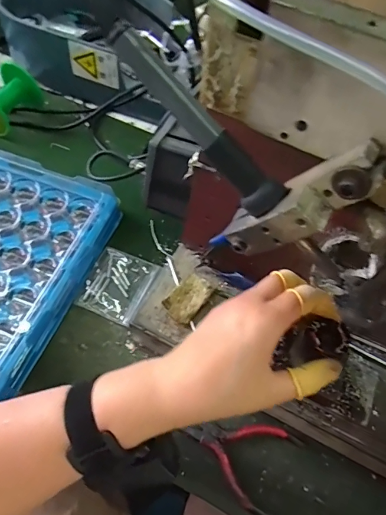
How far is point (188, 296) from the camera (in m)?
0.370
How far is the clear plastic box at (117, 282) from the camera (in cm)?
43.7
